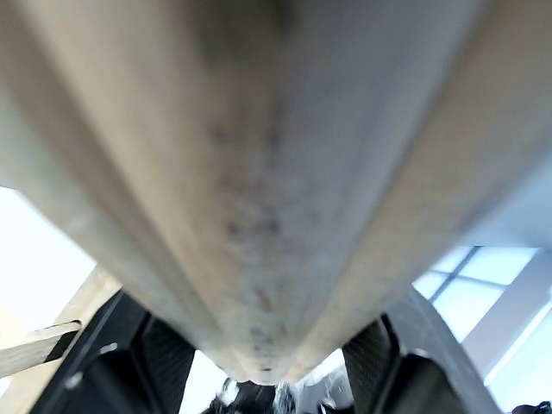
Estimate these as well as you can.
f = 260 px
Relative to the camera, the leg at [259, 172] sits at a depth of 3.3 cm.
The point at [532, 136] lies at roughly 3.2 cm from the camera.
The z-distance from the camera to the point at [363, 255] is 4.4 cm.
